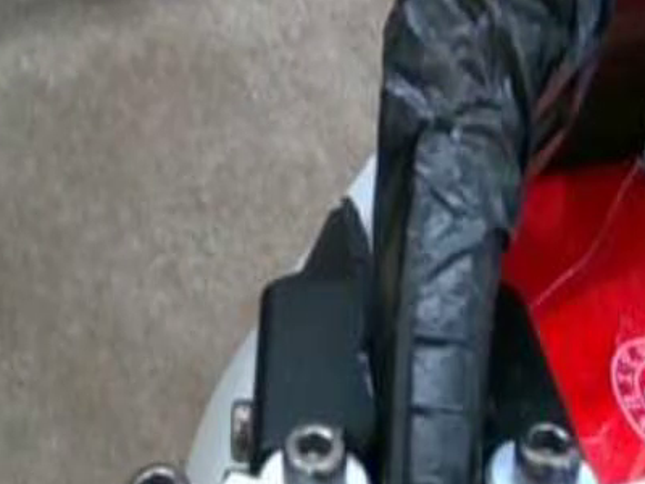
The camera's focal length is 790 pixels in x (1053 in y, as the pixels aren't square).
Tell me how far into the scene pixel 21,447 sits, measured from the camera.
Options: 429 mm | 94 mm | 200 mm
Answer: 429 mm
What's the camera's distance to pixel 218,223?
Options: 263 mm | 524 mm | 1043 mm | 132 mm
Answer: 524 mm
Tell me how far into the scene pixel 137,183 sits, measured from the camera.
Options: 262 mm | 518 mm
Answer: 518 mm
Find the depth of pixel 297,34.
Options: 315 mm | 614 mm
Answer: 614 mm
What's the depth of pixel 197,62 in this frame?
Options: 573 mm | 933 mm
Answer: 573 mm
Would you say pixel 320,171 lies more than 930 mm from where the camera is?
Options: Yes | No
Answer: No
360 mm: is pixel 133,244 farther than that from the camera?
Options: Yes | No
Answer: Yes
